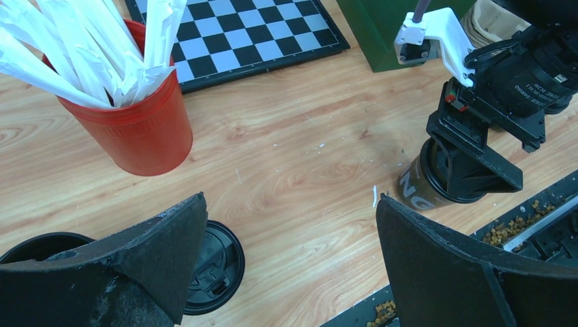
Prompt: To get my fingers lined up with the round black plastic lid at (219, 267), which way and how far do I move sideways?
Options: right: 2.9 inches | left: 2.9 inches
Response: left: 2.9 inches

Prompt: Forward gap along the tool axis between gripper tips and the round black plastic lid at (219, 267)?
Options: 2.3 inches | 1.1 inches | 0.5 inches
Response: 1.1 inches

